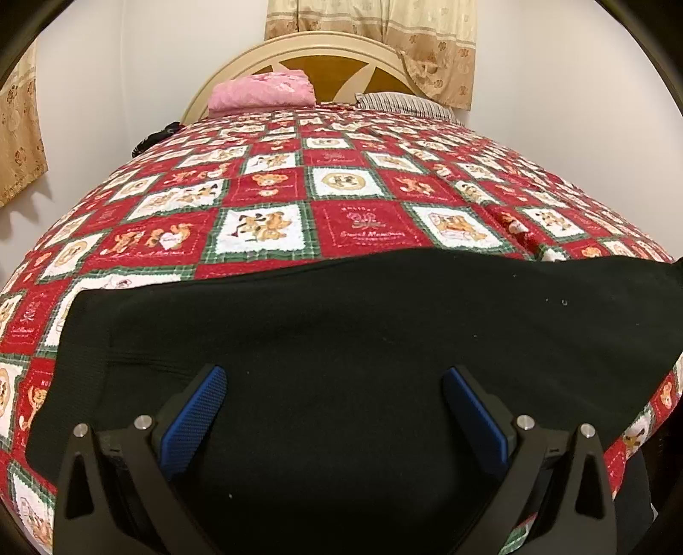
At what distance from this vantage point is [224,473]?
0.250 ft

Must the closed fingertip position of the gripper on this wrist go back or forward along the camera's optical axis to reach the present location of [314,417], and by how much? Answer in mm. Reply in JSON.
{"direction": "back", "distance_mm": 33}

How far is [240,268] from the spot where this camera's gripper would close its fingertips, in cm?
9.1

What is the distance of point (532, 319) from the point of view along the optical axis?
13.0 cm

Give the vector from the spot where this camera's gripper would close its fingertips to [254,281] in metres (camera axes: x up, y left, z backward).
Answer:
(0.040, 0.044, -0.013)

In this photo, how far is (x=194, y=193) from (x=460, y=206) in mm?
314

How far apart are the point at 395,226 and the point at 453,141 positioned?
24.29 inches

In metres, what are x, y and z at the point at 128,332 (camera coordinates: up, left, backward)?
(-0.022, 0.108, -0.105)

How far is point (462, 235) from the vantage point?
0.215 metres

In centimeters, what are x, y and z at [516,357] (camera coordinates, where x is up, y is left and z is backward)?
(-3.6, -10.1, -11.5)

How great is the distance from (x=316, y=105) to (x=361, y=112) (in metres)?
0.320

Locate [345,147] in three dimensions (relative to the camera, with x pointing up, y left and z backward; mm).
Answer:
(240, -20, -389)

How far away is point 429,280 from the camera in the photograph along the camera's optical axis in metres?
0.144

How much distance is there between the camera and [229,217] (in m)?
0.223

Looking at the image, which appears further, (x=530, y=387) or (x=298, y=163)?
(x=298, y=163)

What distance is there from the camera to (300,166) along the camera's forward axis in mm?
315

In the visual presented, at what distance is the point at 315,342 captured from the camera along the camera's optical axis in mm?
121

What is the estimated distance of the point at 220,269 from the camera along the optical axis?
0.170 meters

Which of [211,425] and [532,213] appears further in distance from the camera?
[532,213]

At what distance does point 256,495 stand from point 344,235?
0.181 metres

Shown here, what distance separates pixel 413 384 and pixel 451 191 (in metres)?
0.279

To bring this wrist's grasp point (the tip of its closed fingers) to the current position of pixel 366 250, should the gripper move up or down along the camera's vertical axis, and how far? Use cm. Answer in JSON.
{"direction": "up", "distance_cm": 6.5}

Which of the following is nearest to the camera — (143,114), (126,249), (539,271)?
(539,271)

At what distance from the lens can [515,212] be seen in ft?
0.842

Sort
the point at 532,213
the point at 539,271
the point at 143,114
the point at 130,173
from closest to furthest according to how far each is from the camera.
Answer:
the point at 539,271 → the point at 532,213 → the point at 130,173 → the point at 143,114

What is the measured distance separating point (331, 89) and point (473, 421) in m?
1.780

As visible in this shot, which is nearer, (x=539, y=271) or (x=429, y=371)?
(x=429, y=371)
